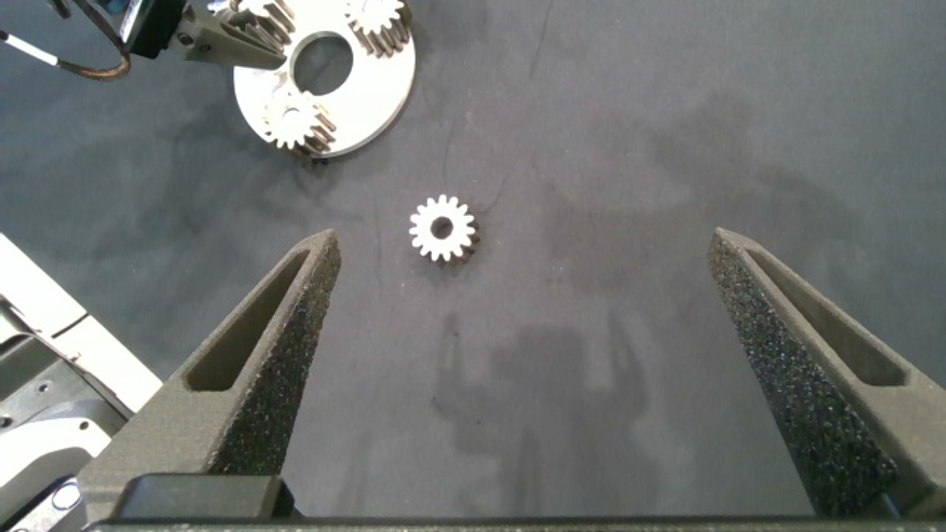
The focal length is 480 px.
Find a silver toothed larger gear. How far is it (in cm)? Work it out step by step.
Location: (445, 223)
Opposite edges: (439, 197), (447, 262)
Span in the image = √((447 - 439)² + (262 - 197)²) = 65 px
Physical span ≈ 4.1 cm
Distance = focal length × physical span / span in the image = 480 × 4.1 / 65 = 30.3 cm
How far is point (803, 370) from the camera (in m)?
0.086
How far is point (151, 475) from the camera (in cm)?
6.4
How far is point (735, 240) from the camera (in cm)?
11.5
